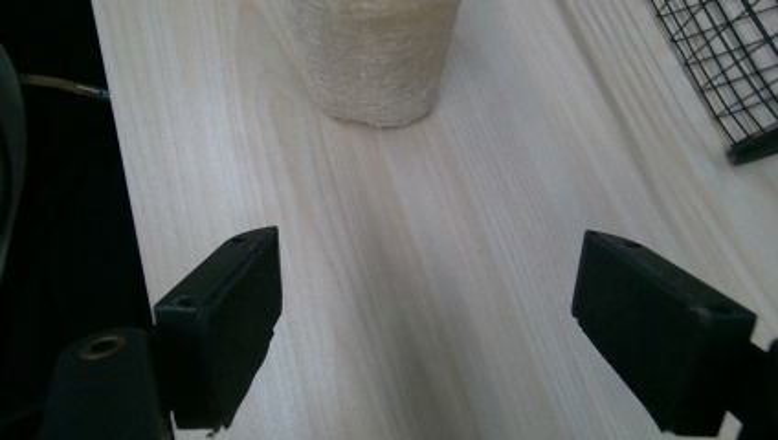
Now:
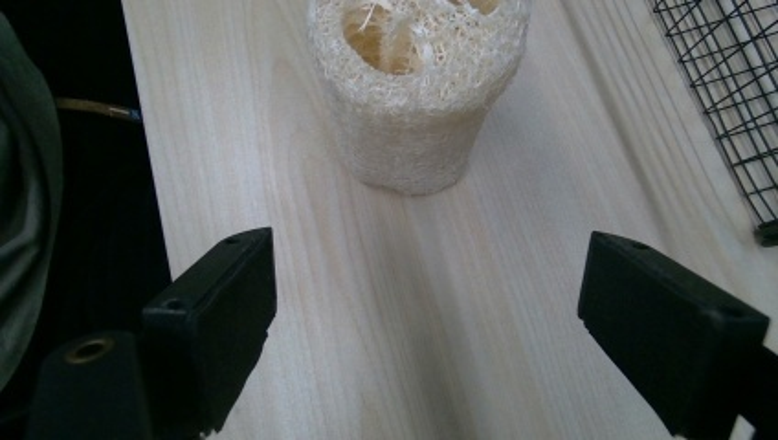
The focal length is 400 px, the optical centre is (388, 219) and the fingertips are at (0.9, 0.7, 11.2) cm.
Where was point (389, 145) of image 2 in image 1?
[353, 52]
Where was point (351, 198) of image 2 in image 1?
[321, 137]
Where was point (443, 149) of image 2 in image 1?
[409, 61]
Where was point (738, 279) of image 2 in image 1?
[713, 199]
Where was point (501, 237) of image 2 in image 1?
[481, 179]
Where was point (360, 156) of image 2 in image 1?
[325, 78]
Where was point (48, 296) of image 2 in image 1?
[6, 285]
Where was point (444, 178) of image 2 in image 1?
[415, 107]
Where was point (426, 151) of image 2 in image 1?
[391, 61]
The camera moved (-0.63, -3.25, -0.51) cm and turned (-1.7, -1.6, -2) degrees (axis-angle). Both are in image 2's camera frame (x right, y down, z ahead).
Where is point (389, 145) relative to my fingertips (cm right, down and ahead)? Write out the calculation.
Match in image 1: (353, 52)
Lens distortion: small
Corrected for the turn = (353, 52) rotated by (1.7, 1.6, 2) degrees = (370, 37)
Shift in y = 37 - 145 = -108 px
Pixels from centre = 37 - 219 = -182 px
Depth = (focal length * move down - pixels from centre * move ahead) / shift = (400 * (-3.25) - (-182) * (-0.51)) / (-108) = (-1300 - 92.82) / (-108) = -1392.82 / (-108) = 12.9 cm
Right of the camera = (x - centre x) * depth / focal length = (389 - 388) * 12.9 / 400 = 0.0 cm
Down from the camera = (y - centre y) * depth / focal length = (145 - 219) * 12.9 / 400 = -2.4 cm
Offset = (right, down, depth) - fingertips = (0.0, -2.4, 12.9) - (0.9, 0.7, 11.2) = (-0.9, -3.1, 1.7) cm
If I closed now, would that point be between the fingertips? no
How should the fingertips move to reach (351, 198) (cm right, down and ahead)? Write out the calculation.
Match in image 1: (321, 137)
Lens distortion: small
Corrected for the turn = (321, 137) rotated by (1.7, 1.6, 2) degrees = (335, 123)
Shift in y = 123 - 198 = -75 px
Pixels from centre = 123 - 219 = -96 px
Depth = (focal length * move down - pixels from centre * move ahead) / shift = (400 * (-3.25) - (-96) * (-0.51)) / (-75) = (-1300 - 48.96) / (-75) = -1348.96 / (-75) = 18.0 cm
Right of the camera = (x - centre x) * depth / focal length = (351 - 388) * 18.0 / 400 = -1.7 cm
Down from the camera = (y - centre y) * depth / focal length = (198 - 219) * 18.0 / 400 = -0.9 cm
Offset = (right, down, depth) - fingertips = (-1.7, -0.9, 18.0) - (0.9, 0.7, 11.2) = (-2.6, -1.6, 6.8) cm
If I closed now, would that point be between the fingertips? no
